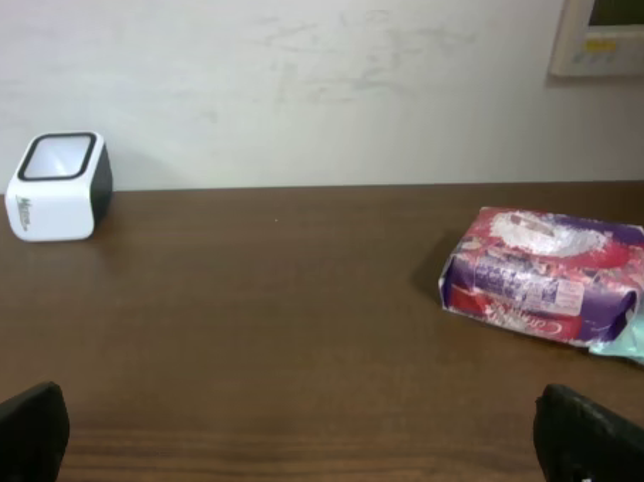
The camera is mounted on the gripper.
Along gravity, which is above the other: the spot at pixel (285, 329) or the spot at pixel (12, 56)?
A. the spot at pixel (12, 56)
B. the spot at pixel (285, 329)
A
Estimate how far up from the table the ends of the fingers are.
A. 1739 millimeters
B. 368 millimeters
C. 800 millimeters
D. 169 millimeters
D
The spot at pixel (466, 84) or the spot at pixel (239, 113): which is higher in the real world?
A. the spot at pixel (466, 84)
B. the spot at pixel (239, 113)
A
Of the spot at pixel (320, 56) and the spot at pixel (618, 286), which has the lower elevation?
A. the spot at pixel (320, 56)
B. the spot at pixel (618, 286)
B
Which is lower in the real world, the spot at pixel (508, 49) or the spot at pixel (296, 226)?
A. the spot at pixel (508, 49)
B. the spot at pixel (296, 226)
B
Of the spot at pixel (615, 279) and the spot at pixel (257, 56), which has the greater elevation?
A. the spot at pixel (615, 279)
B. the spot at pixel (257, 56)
B
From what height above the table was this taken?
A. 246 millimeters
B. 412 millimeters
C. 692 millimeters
A
